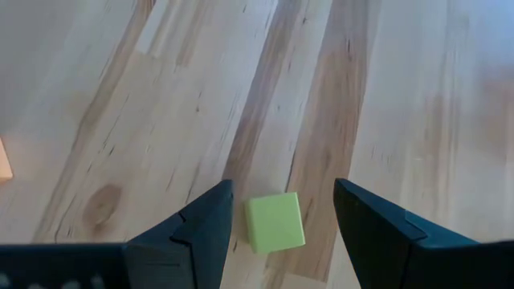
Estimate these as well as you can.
### Suppose the planner flips the frame vertically. Which side, left or right, holds the orange block at pixel (x=6, y=172)?
left

### A pointer held at the green cube at pixel (x=274, y=216) should indicate the orange block at pixel (x=6, y=172). Which way in the image does it aim horizontally, right or left?
left

